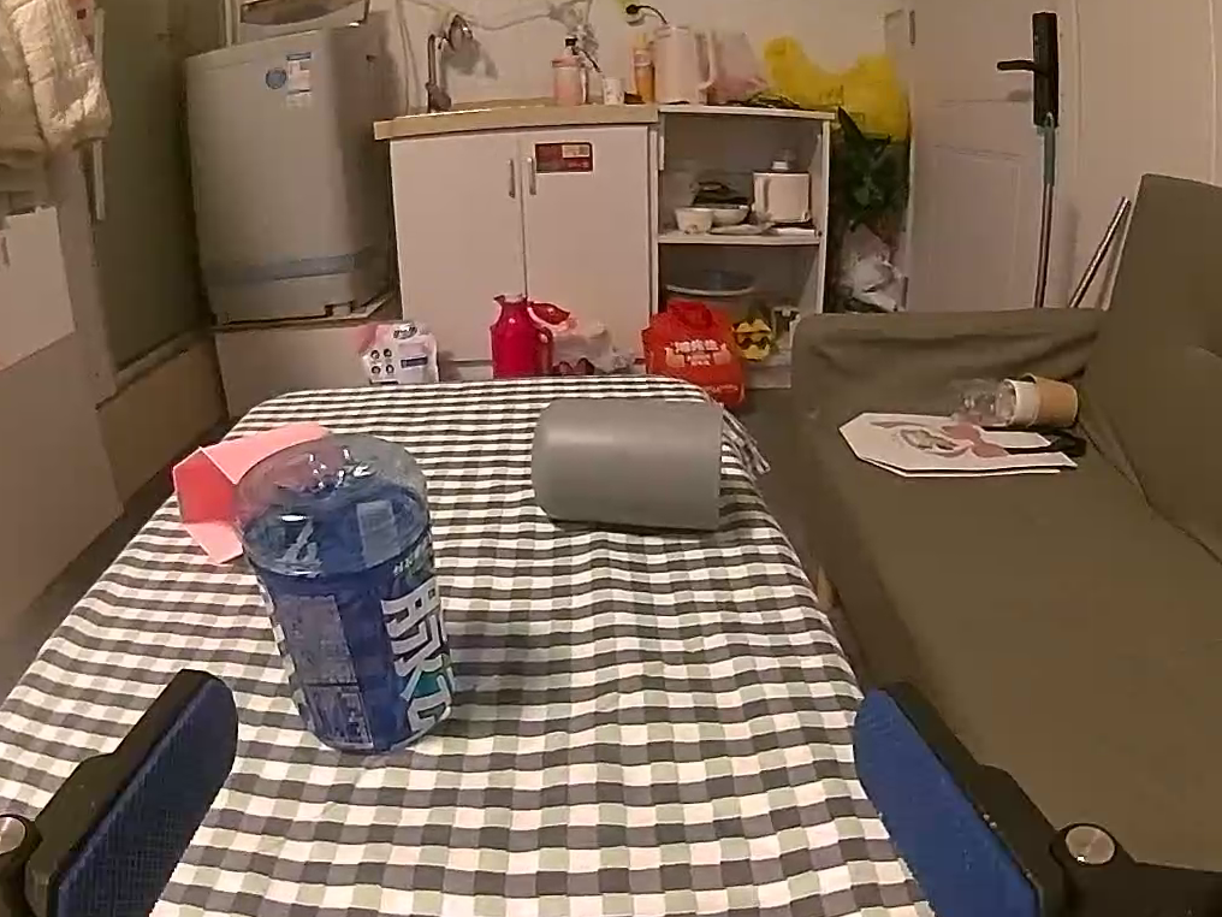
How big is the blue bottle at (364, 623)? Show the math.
Real span: about 12.2 cm
Endpoints: (312, 440), (400, 747)
Apparent span = sqrt((400 - 312)^2 + (747 - 440)^2) = 319 px
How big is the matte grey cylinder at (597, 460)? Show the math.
Real span: about 10.0 cm
Endpoints: (532, 458), (720, 466)
Apparent span = sqrt((720 - 532)^2 + (466 - 458)^2) = 188 px
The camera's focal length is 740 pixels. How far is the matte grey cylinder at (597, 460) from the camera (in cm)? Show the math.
Distance from the camera = focal length * real span / apparent span = 740 * 10.0 / 188 = 39.4 cm
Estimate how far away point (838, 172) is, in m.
1.902
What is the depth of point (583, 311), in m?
1.977
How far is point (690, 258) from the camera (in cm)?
207.0
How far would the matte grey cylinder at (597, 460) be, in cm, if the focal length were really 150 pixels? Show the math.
Distance from the camera = focal length * real span / apparent span = 150 * 10.0 / 188 = 8.0 cm
